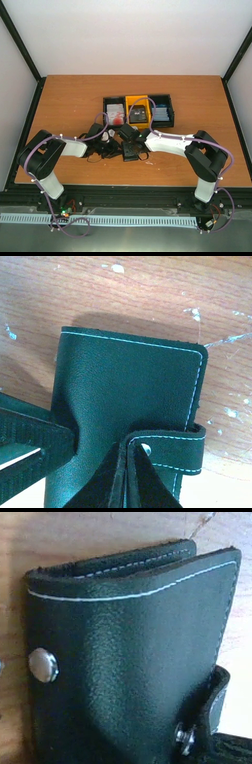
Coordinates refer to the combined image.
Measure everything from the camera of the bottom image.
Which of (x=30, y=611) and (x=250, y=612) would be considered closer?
(x=30, y=611)

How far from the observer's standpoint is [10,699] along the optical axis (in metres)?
0.079

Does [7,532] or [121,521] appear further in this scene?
[121,521]

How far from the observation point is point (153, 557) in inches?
4.05

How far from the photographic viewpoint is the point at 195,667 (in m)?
0.112

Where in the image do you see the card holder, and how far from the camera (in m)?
[125,694], 0.080 m

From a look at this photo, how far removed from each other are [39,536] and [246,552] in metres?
0.127

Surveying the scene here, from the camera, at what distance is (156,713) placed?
0.304 feet

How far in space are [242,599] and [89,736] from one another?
0.136m

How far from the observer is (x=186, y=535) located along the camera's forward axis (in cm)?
13.1

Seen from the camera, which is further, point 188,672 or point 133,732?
point 188,672

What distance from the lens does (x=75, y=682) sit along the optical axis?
74mm

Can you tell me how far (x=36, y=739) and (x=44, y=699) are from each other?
1.3 cm

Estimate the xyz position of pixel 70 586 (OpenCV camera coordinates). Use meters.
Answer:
(-0.009, -0.008, 0.067)

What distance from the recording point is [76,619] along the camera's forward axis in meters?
0.070

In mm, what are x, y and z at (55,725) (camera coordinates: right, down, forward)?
(-14, 17, 78)

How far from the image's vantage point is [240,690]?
0.757 ft
